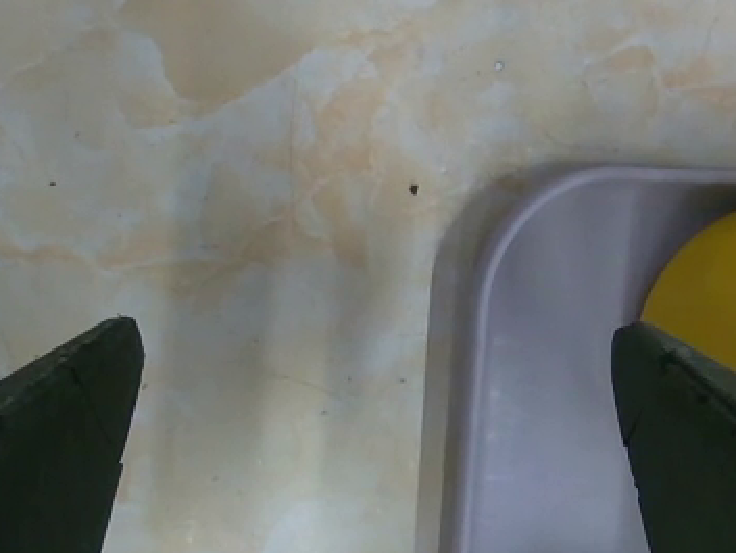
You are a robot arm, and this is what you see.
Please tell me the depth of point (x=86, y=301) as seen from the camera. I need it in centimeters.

Looks like 18.5 cm.

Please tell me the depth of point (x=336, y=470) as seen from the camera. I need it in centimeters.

Looks like 20.5 cm.

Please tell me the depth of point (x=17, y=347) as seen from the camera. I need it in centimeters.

Looks like 18.3 cm.

